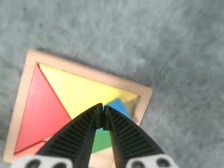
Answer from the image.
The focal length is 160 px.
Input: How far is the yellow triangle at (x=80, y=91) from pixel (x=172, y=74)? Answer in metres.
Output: 0.096 m
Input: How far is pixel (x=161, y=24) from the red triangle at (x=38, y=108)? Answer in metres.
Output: 0.145 m
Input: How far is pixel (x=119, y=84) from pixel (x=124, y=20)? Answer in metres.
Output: 0.061 m
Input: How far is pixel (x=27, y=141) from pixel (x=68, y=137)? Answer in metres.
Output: 0.099 m
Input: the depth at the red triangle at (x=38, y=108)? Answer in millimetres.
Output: 156 mm
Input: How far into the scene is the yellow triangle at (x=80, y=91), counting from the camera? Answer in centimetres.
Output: 15.5 cm
